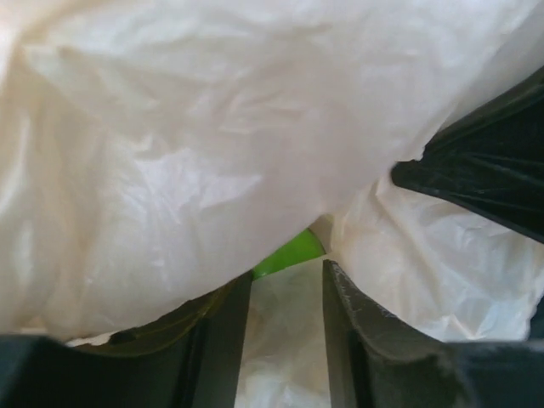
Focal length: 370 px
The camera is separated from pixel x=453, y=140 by 137 mm.
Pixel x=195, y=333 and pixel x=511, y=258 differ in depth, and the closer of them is pixel x=195, y=333.
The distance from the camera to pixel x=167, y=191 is 141 mm.
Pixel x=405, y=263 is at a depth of 154 mm.
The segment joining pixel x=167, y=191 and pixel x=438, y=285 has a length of 119 mm.
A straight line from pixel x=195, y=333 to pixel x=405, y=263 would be 105 mm long.
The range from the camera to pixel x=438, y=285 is 153 mm.
